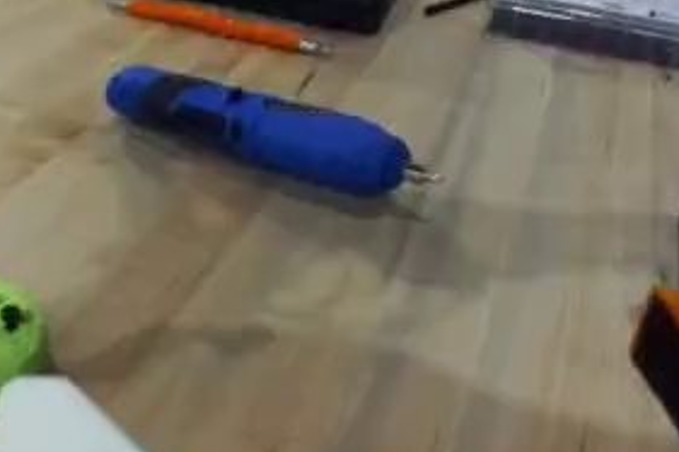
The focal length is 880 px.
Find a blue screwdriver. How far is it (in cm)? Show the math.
Position in the image: (315, 143)
Edges: (110, 86), (438, 179)
Apparent size = √((438 - 110)² + (179 - 86)²) = 341 px
True size ≈ 22.5 cm
Distance = focal length × true size / apparent size = 880 × 22.5 / 341 = 58.1 cm
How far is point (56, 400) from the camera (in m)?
0.150
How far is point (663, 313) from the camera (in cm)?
19.9
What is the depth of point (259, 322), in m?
0.445
